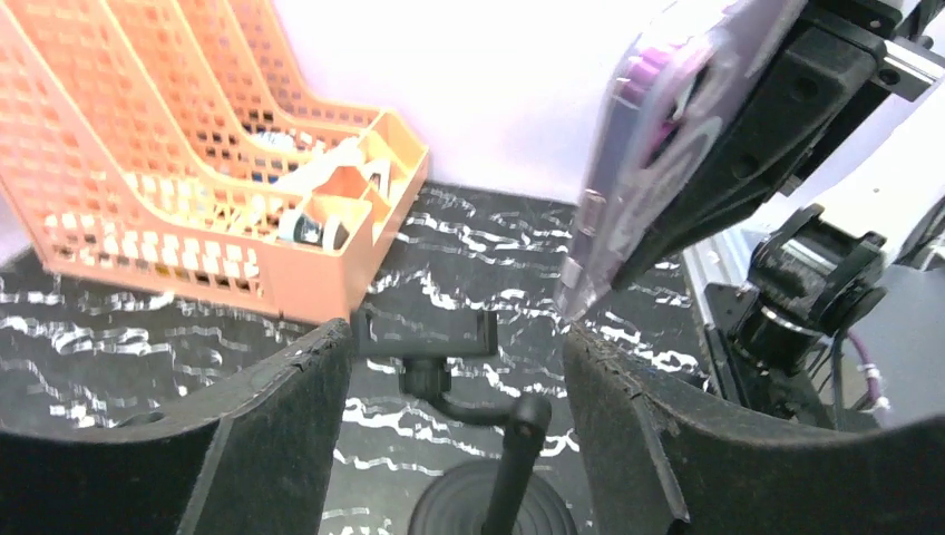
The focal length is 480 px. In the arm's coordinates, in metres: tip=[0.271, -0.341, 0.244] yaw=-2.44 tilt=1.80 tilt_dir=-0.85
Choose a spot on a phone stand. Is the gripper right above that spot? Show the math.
Phone stand: at (497, 495)
Going straight down, the gripper lands: below the image
Gap right in the image ≈ 0.035 m
Gap up in the image ≈ 0.027 m
Image right, in the arm's axes = (cos(yaw), sin(yaw)) = (cos(-2.44), sin(-2.44)) = (-0.764, -0.645)
Image up, in the arm's axes = (-sin(yaw), cos(yaw)) = (0.645, -0.764)
Move = gap right × image right + gap up × image up = 0.035 × (-0.764, -0.645) + 0.027 × (0.645, -0.764) = (-0.009, -0.043) m
Goal = tip + move = (0.271, -0.341) + (-0.009, -0.043) = (0.262, -0.384) m
Length of the move = √((-0.009)² + (-0.043)²) = 0.044 m
Lined up (within 0.02 m)? 0.044 ≥ 0.02, so no
